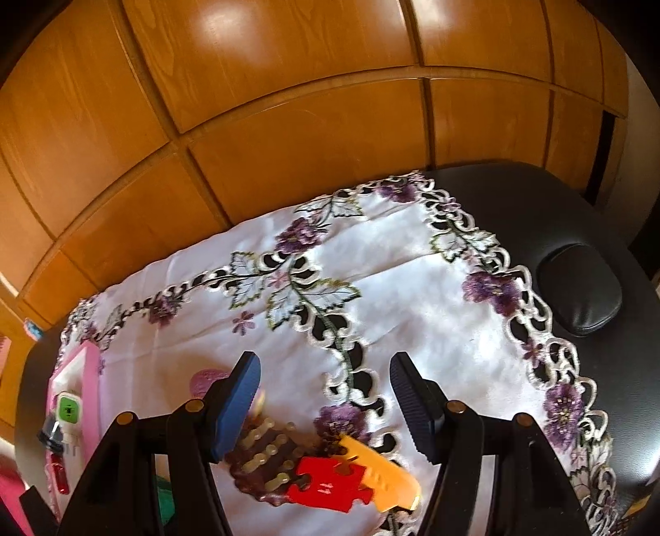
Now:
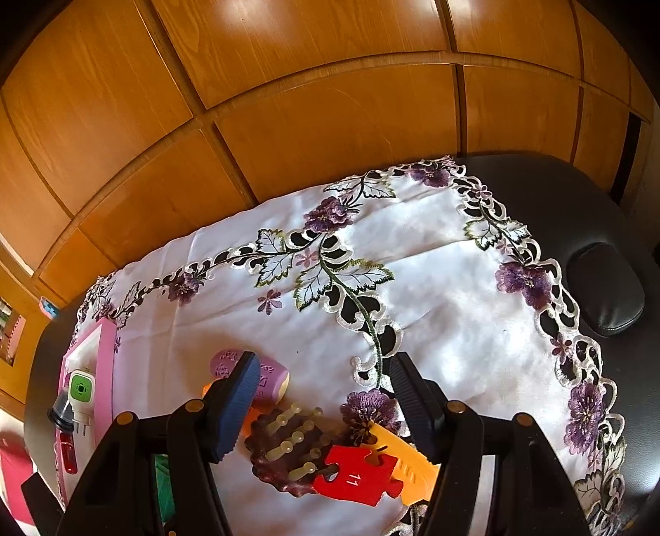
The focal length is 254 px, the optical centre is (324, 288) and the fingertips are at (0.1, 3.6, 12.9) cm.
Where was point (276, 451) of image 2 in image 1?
[251, 463]
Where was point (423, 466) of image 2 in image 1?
[394, 474]
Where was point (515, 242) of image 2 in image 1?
[482, 252]
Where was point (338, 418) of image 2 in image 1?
[311, 431]
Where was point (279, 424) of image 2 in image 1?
[253, 438]
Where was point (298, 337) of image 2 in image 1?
[270, 356]
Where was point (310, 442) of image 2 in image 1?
[284, 454]
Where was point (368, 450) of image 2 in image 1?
[337, 460]
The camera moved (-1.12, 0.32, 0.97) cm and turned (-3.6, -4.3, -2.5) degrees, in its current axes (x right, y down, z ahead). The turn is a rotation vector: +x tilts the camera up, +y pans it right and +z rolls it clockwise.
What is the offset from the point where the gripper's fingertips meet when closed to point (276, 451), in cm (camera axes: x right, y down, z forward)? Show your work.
Same point in image 1: (251, 463)
Lens distortion: too large to triangulate
Depth by eye ≈ 11.7 cm
Right of the camera ≈ -2.6 cm
Down from the camera ≈ 8.9 cm
From the fingertips = (right, down, depth) - fingertips = (-2.6, 8.9, 11.7) - (0.1, 3.6, 12.9) = (-2.7, 5.3, -1.2) cm
Between the fingers? no
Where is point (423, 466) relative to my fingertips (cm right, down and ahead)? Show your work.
Same point in image 1: (394, 474)
Lens distortion: too large to triangulate
Depth by eye ≈ 11.3 cm
Right of the camera ≈ 5.8 cm
Down from the camera ≈ 10.4 cm
From the fingertips = (right, down, depth) - fingertips = (5.8, 10.4, 11.3) - (0.1, 3.6, 12.9) = (5.7, 6.8, -1.6) cm
Between the fingers? no
